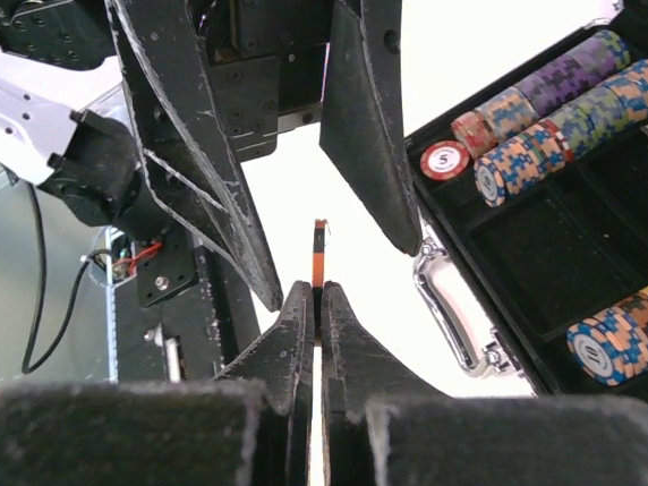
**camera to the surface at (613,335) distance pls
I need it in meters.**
0.278 meters.

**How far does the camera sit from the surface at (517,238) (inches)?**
14.4 inches.

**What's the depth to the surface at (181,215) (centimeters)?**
19.5 centimeters.

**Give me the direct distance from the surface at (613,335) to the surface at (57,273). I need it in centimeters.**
59.1 centimeters.

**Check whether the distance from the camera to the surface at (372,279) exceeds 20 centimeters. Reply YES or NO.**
YES.

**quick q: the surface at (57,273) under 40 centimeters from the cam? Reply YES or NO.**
NO.

